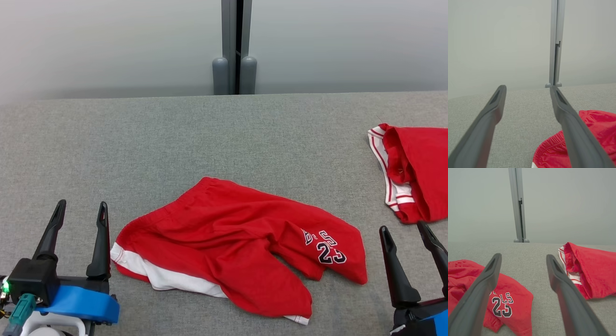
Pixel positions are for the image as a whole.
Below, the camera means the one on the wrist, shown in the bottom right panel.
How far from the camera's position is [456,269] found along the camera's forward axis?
0.796 ft

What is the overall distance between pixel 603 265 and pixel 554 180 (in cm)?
50.3

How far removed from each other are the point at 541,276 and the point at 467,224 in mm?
746

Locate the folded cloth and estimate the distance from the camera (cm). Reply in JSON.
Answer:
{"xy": [609, 273], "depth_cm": 25.6}

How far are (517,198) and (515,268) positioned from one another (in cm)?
49.2

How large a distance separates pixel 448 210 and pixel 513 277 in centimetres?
79.4

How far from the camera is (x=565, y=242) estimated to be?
0.760 meters

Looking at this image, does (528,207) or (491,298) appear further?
(528,207)

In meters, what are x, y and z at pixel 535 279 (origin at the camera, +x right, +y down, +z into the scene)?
(0.008, 0.069, 0.288)

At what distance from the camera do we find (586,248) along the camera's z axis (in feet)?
1.053

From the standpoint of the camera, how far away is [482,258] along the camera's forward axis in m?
0.379

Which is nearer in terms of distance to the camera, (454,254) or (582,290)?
(582,290)

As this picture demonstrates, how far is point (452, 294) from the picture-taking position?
0.621ft

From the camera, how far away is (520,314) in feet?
0.579

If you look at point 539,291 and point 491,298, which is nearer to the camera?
point 491,298

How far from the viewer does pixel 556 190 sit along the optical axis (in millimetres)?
605

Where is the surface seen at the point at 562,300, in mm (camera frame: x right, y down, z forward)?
(19, 31, 74)

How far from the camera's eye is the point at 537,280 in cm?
28.7
